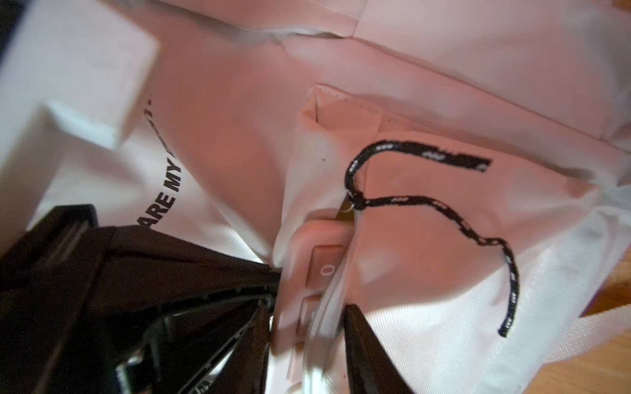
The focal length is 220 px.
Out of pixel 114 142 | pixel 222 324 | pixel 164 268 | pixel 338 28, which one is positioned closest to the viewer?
pixel 114 142

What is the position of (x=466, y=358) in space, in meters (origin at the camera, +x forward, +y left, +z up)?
(0.133, -0.096, -0.095)

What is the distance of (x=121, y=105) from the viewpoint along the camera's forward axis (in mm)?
52

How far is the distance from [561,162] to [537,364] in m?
0.122

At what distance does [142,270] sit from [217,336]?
0.047 meters

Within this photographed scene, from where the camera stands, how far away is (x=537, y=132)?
123mm

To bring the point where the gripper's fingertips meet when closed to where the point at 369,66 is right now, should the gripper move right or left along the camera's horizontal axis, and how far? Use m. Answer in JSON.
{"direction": "right", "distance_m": 0.036}

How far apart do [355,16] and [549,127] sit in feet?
0.403

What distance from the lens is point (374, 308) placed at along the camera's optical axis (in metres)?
0.109

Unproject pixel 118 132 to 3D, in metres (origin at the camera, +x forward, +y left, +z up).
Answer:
(0.053, 0.045, 0.013)

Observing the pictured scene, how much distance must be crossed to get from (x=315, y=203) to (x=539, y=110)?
136 mm

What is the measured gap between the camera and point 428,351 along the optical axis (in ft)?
0.417

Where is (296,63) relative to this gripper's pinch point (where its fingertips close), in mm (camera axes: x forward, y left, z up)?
(48, 6, 127)

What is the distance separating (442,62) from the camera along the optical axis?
0.402 feet

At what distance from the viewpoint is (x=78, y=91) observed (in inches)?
1.88

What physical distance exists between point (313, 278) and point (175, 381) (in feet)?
0.222

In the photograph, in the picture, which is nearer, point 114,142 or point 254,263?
point 114,142

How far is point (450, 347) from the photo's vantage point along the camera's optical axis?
12.9 centimetres

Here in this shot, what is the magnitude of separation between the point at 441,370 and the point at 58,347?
0.172 meters

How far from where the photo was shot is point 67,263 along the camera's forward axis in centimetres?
7.3

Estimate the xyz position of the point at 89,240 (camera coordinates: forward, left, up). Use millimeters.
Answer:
(83, 82, -18)

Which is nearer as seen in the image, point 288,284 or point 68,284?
point 68,284

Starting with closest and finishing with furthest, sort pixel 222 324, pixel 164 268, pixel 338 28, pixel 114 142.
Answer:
pixel 114 142, pixel 164 268, pixel 222 324, pixel 338 28

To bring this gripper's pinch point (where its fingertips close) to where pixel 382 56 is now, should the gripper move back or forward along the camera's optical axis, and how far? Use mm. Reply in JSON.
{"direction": "forward", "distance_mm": 32}

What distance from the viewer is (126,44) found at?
0.164 feet

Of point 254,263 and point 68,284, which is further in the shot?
point 254,263

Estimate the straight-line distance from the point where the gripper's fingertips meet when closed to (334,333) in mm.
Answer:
14
